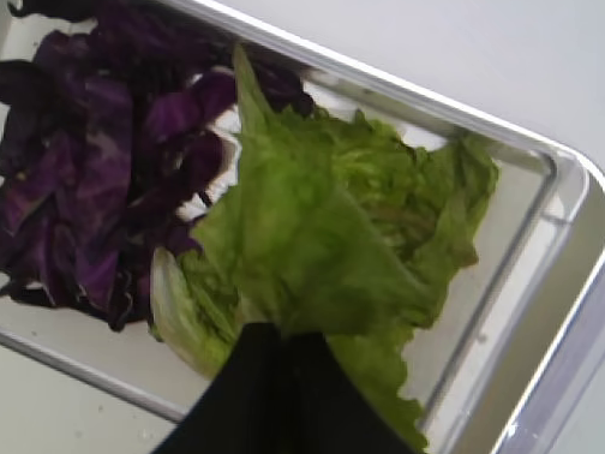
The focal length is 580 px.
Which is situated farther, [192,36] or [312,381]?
[192,36]

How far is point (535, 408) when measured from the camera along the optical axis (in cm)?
24.5

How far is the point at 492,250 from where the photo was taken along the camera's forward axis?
23.3 cm

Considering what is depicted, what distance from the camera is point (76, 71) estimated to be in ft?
0.648

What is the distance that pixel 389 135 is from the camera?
22.3 centimetres

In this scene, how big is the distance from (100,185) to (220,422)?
14.8cm

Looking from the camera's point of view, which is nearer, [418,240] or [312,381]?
[312,381]

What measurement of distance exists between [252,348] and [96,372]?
180 mm

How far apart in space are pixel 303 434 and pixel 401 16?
177 millimetres

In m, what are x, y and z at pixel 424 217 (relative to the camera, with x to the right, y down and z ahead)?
(0.043, -0.003, 0.207)

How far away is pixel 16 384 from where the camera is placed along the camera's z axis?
0.861ft

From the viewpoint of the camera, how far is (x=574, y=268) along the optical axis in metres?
0.223

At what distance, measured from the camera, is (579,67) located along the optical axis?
21.9 cm

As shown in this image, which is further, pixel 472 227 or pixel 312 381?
pixel 472 227

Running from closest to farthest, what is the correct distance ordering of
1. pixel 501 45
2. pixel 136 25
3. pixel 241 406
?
pixel 241 406 < pixel 136 25 < pixel 501 45

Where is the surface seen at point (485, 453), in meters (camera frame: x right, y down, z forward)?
(0.070, 0.087, 0.232)

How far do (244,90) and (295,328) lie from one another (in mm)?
119

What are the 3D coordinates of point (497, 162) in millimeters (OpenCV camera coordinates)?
(74, -25, 226)

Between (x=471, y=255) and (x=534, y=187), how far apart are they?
4.7 centimetres

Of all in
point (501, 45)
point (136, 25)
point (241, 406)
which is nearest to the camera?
point (241, 406)

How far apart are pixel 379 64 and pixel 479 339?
0.116 metres

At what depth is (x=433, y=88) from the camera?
0.732 ft

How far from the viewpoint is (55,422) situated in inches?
10.40
